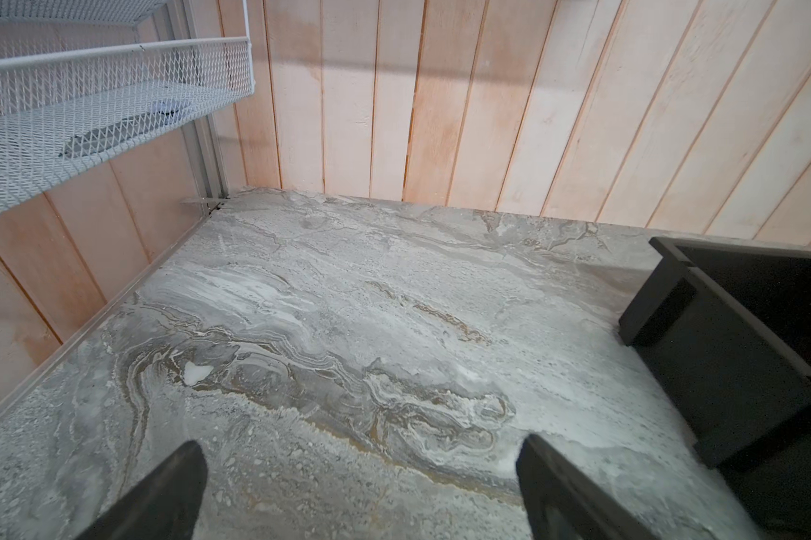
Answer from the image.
Camera view: the black bin seen at (722, 322) left or right of the gripper?
Right

Quick check: fingertips to the black bin seen at (722, 322), along the approach axis, how far (inches)?
3.8 in

